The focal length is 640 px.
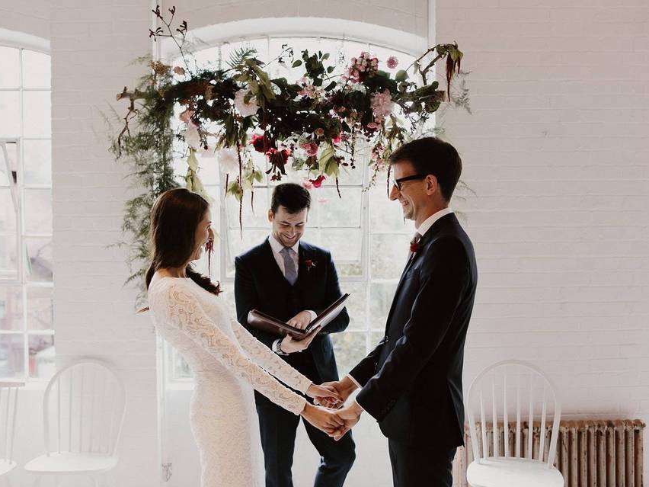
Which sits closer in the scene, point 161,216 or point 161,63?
point 161,216

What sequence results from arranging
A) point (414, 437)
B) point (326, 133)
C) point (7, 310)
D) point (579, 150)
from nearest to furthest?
point (414, 437)
point (326, 133)
point (579, 150)
point (7, 310)

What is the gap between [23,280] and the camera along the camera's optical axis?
4.24 metres

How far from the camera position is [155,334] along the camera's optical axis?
12.1 ft

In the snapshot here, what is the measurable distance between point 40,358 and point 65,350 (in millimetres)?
748

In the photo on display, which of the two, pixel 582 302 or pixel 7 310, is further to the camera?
pixel 7 310

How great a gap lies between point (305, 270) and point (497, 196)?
4.02ft

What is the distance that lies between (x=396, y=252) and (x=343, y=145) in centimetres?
108

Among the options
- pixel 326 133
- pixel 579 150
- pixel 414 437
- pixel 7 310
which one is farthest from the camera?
pixel 7 310

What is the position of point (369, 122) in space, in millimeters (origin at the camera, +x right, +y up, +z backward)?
(219, 586, -3102)

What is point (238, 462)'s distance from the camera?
7.59 feet

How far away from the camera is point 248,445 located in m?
2.35

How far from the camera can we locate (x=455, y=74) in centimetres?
356

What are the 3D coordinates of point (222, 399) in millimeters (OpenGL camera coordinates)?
(-373, -572, -2349)

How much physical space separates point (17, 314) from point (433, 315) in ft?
10.6

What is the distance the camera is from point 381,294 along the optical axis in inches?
167

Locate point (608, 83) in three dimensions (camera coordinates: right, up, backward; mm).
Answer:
(1607, 906, -3633)

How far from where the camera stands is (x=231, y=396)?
236cm

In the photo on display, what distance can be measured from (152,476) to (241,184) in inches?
73.4

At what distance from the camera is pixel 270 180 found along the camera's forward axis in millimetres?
4020

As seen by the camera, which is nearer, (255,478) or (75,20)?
(255,478)

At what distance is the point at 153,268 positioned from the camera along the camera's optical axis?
2434mm

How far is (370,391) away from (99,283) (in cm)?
204
